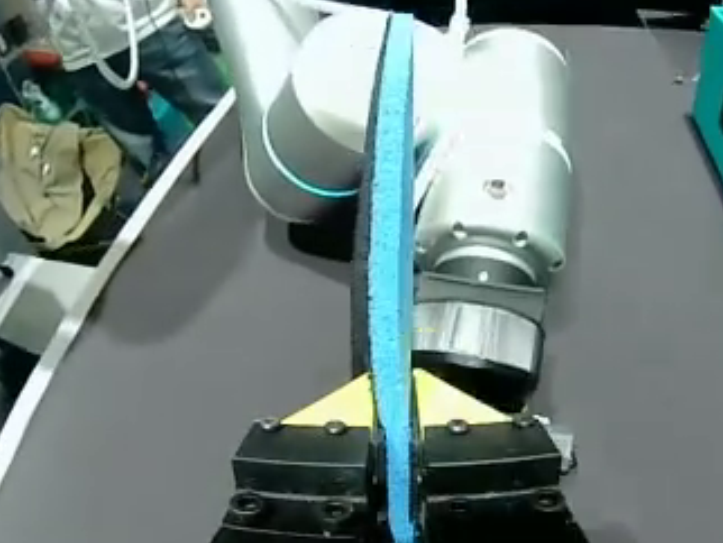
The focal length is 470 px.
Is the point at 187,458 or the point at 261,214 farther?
the point at 261,214

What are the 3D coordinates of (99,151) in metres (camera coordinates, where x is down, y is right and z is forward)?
(-0.413, -0.990, 1.555)

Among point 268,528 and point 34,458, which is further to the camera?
point 34,458

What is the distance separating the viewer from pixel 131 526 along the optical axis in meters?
0.284

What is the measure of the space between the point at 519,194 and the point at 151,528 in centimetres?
33.4

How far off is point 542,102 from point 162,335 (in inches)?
14.21

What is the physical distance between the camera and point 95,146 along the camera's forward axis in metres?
1.556

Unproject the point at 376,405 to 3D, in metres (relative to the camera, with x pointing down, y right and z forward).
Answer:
(0.030, 0.003, 0.103)

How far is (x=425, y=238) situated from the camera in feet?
0.887

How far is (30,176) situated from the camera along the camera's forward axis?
145.6 cm

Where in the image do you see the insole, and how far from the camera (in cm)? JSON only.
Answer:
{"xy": [391, 203], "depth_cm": 10.1}

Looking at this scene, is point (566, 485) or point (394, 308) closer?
point (394, 308)

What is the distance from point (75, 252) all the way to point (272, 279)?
4.142 ft

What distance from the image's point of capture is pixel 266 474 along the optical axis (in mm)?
84

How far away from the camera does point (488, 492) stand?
0.259 feet

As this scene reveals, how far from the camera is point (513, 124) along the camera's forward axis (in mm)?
274

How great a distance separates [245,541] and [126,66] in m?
1.262

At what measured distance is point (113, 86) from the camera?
108.4cm
